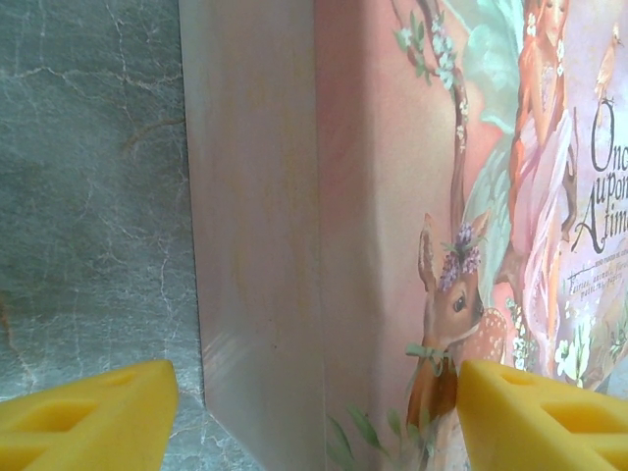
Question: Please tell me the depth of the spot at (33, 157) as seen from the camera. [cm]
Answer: 10.4 cm

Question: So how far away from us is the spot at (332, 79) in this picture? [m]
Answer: 0.070 m

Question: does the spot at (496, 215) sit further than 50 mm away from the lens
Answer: yep

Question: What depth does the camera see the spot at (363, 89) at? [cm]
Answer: 6.5 cm

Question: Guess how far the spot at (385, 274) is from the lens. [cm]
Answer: 6.8 cm

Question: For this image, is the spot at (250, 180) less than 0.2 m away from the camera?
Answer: yep

